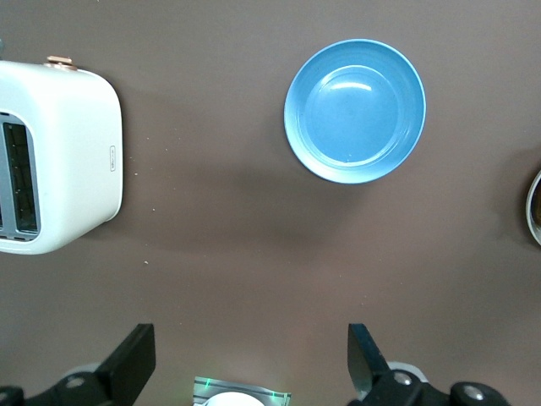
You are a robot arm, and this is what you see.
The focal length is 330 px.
- required vertical end effector shift to the blue plate at (356, 103), wrist frame: 184 millimeters up.
- the blue plate at (356, 103) lateral offset relative to the gripper: 131 millimeters to the right.
